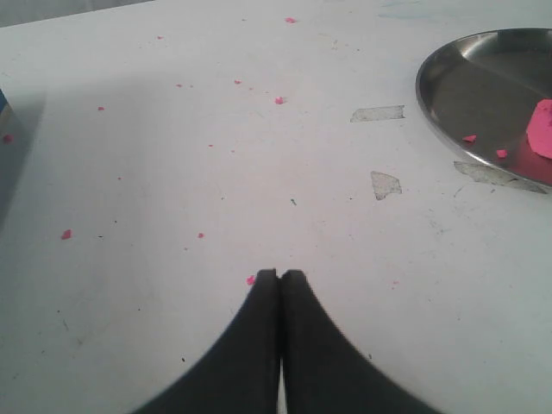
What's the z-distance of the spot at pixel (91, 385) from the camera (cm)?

Approx. 22.3 cm.

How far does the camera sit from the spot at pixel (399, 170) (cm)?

Approx. 33.4 cm.

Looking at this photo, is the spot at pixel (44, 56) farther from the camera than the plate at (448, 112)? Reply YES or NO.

YES.

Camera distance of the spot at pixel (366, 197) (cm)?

Approx. 31.5 cm.

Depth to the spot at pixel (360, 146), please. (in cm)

Approx. 35.9 cm.

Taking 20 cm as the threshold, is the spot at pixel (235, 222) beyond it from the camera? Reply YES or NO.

YES.

